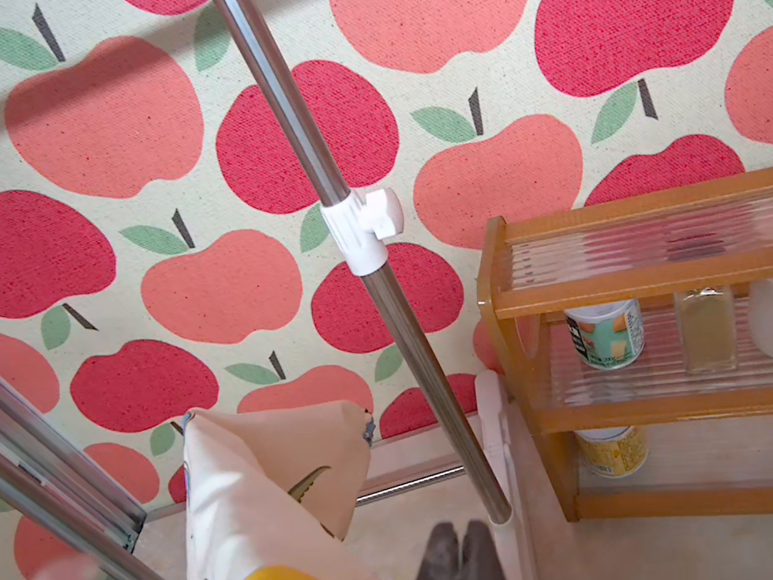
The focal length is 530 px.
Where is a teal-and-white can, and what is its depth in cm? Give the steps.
Location: (605, 326)
Opposite edges: (572, 342), (643, 331)
Size in the image = √((643 − 572)² + (342 − 331)²) = 72 px
Actual size ≈ 6.2 cm
Distance = focal length × actual size ÷ size in the image = 530 × 6.2 ÷ 72 = 45.6 cm
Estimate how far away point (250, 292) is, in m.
0.61
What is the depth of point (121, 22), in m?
0.46
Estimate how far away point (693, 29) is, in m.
0.50
